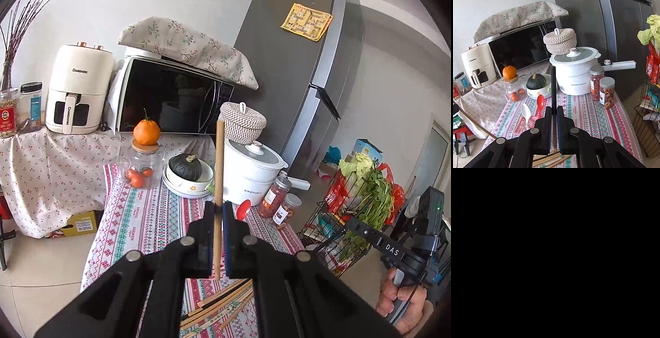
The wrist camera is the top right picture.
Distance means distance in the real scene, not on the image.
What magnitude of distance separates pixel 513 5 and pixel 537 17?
42.6 cm

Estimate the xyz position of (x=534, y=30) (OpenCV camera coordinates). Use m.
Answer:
(-0.131, -0.325, 0.608)

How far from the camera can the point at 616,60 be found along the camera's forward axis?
0.54 meters

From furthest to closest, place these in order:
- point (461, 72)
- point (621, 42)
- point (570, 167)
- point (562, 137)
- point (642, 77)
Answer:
1. point (642, 77)
2. point (461, 72)
3. point (621, 42)
4. point (570, 167)
5. point (562, 137)

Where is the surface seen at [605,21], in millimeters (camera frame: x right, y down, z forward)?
(264, -337, 476)

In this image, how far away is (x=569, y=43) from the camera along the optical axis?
18.98 inches

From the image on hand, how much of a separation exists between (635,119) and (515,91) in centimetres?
68.9

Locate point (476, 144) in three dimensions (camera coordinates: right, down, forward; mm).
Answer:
(-709, 548, 675)

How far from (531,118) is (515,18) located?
53.3 cm

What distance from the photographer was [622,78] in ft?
2.09

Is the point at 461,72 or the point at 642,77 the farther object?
the point at 642,77

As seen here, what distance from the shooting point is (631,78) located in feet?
2.28

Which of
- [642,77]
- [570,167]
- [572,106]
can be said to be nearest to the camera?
[570,167]

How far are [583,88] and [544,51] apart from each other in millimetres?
378

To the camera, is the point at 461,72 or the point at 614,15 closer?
the point at 614,15

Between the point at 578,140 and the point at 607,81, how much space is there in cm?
34.3

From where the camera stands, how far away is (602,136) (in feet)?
1.01

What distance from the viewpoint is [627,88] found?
71.9 centimetres

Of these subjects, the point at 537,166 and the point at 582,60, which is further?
the point at 582,60

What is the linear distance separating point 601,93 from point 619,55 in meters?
0.32

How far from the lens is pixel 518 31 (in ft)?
1.86

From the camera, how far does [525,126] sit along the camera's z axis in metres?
0.32

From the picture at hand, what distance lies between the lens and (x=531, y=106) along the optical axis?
0.53 m
